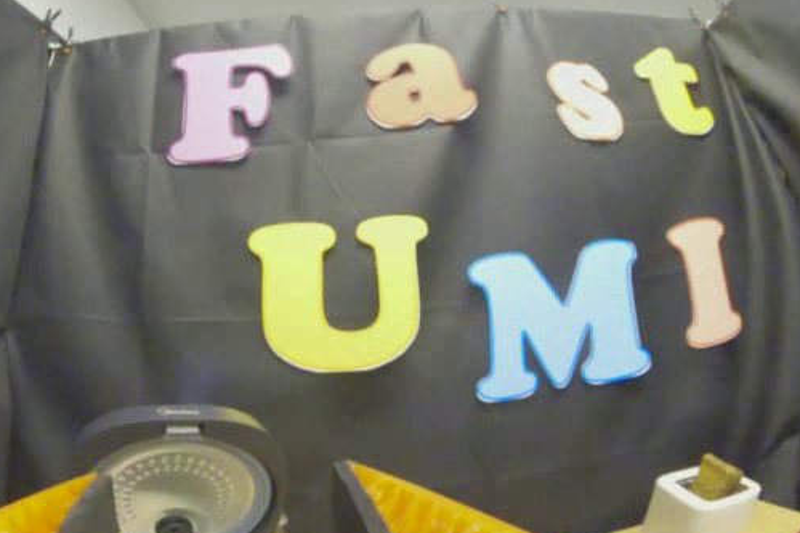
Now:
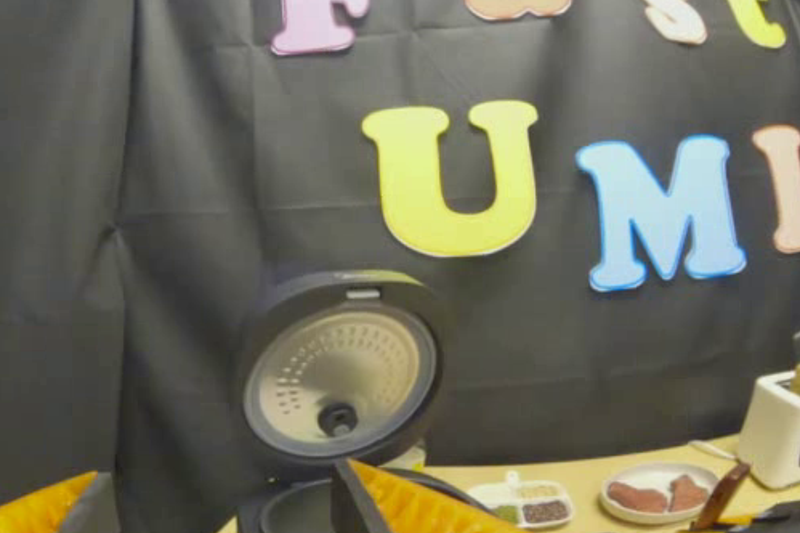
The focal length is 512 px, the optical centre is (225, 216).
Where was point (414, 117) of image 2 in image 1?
[301, 233]
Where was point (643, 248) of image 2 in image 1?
[536, 358]
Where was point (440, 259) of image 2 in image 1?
[317, 375]
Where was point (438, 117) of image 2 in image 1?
[325, 234]
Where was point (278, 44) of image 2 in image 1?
[174, 153]
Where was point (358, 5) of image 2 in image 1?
[257, 113]
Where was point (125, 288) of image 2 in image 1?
[13, 384]
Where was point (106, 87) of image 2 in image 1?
[8, 186]
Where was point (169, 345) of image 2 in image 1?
[53, 443]
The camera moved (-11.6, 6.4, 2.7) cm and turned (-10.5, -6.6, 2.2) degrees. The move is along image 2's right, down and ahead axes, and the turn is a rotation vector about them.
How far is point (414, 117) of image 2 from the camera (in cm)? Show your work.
Match in image 1: (301, 233)
Lens distortion: too large to triangulate
Depth: about 97.6 cm
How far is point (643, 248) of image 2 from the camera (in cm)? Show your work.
Match in image 1: (536, 358)
Lens distortion: too large to triangulate
Depth: about 75.5 cm
